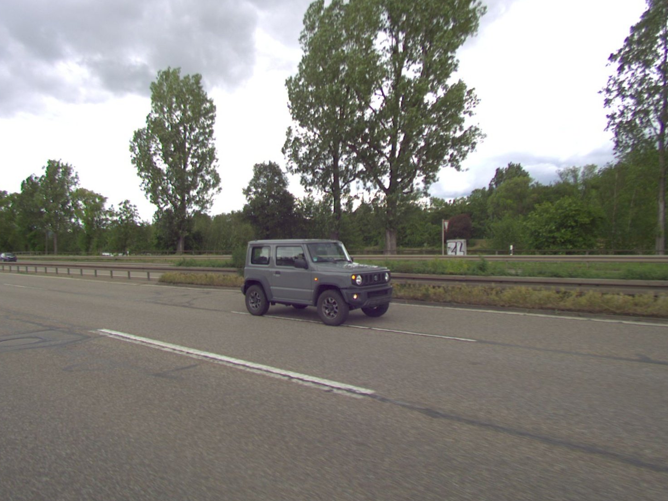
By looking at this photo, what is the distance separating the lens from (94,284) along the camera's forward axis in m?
18.8

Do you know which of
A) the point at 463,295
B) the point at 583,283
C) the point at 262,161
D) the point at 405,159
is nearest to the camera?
the point at 583,283

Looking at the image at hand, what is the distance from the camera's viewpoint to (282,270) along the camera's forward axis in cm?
967

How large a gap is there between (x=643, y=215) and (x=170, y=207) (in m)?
51.7

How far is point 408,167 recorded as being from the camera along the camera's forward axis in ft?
114

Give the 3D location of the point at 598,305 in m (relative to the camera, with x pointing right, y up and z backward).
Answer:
(5.35, -1.09, -9.68)

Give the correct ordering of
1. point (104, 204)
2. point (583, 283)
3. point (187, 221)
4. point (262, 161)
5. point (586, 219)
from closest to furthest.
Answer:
point (583, 283) → point (586, 219) → point (262, 161) → point (187, 221) → point (104, 204)

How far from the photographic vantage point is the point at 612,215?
34.4 metres

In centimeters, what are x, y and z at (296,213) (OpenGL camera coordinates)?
(-414, 391, -4889)

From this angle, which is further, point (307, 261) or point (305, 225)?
point (305, 225)

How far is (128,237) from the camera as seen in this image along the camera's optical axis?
71.5 metres

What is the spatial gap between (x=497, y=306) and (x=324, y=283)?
157 inches

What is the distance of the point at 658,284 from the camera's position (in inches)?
377

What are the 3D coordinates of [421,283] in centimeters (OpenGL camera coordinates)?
(228, -83, -1211)

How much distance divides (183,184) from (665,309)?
52369 mm

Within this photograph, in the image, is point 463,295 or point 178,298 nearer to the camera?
point 463,295

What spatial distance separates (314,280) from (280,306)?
129 centimetres

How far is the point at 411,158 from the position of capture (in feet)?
117

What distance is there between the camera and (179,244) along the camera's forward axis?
2299 inches

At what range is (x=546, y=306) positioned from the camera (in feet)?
33.3

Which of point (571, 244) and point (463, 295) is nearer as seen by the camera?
point (463, 295)

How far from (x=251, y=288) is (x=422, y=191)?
111 feet

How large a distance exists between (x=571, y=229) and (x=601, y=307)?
81.2 ft
